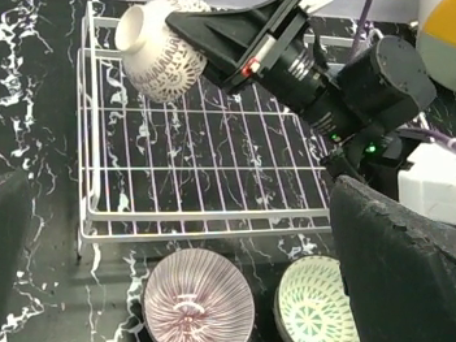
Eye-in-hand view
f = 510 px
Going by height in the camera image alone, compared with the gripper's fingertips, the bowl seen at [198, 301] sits lower.
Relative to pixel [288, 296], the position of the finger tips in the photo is higher.
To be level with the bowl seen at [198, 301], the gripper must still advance 11.6 cm.
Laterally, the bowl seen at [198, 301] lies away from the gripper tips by 1.6 cm right.
